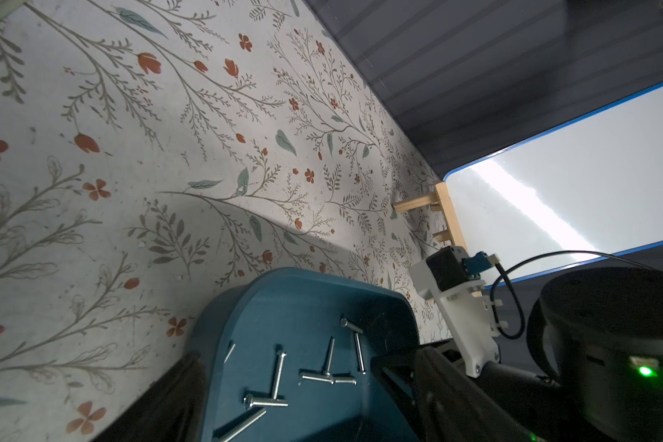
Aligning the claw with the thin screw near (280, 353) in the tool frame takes 2.3 centimetres to the left and 9.8 centimetres down.
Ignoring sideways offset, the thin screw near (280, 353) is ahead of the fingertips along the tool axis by 7.7 centimetres.
